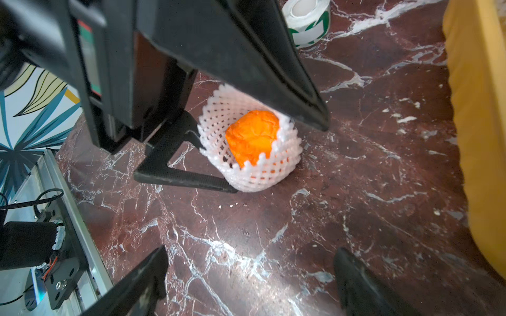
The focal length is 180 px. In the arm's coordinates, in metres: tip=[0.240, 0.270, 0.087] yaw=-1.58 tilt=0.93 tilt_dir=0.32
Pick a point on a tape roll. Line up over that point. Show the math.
Tape roll: pixel (306, 21)
Spot straight below the gripper: (284, 248)
Gap right in the image: about 0.048 m
Gap up in the image: about 0.207 m
Image right, in the arm's axes = (cos(yaw), sin(yaw)) = (cos(-1.58), sin(-1.58)) = (-0.009, -1.000)
Image up, in the arm's axes = (-sin(yaw), cos(yaw)) = (1.000, -0.009)
Move = gap right * image right + gap up * image up = 0.048 * (-0.009, -1.000) + 0.207 * (1.000, -0.009) = (0.207, -0.050) m
New position = tip + move = (0.240, 0.270) + (0.207, -0.050) = (0.447, 0.220) m
Length of the move = sqrt(0.207^2 + (-0.050)^2) = 0.213 m
Lined up to begin with (within 0.02 m)? 0.213 >= 0.02, so no
